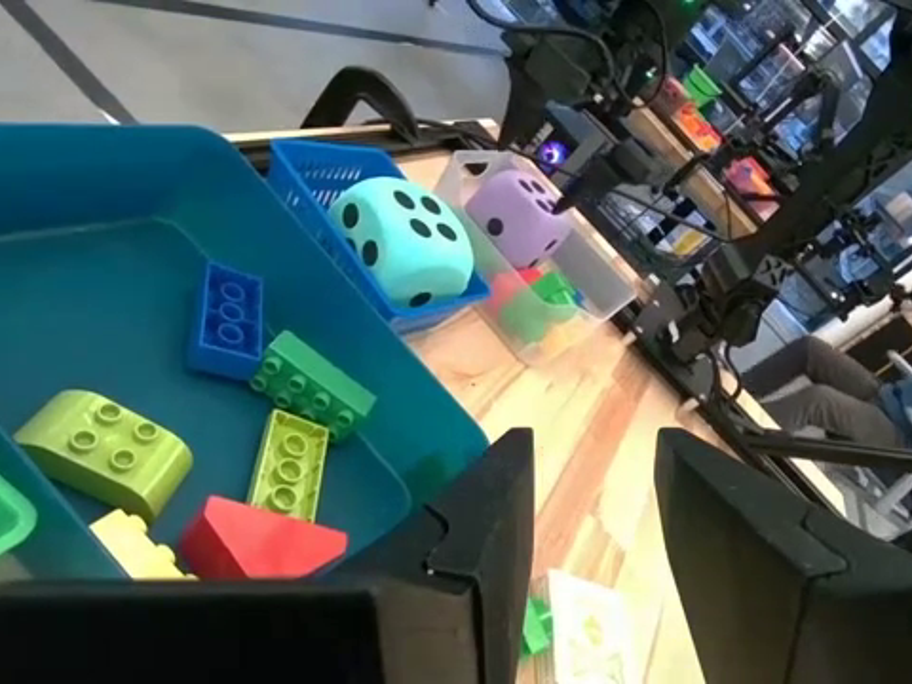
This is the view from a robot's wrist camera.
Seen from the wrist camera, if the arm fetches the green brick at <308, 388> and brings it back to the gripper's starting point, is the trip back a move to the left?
no

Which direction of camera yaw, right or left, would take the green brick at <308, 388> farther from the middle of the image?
right

